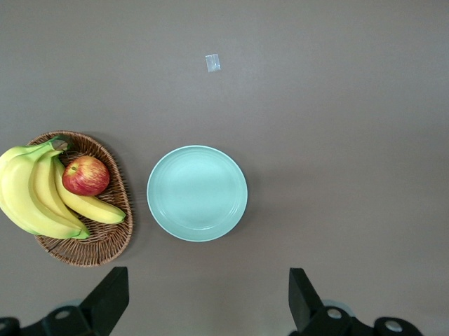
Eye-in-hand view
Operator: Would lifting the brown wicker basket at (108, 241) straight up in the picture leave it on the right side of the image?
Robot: no
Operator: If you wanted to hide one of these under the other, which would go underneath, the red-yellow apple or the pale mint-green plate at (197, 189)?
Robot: the red-yellow apple
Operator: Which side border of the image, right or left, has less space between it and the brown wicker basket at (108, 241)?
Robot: left
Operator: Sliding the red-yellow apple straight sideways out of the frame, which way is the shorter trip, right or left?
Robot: left
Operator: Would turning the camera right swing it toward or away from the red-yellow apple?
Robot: away from
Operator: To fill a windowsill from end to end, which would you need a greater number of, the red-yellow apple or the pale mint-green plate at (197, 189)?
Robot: the red-yellow apple
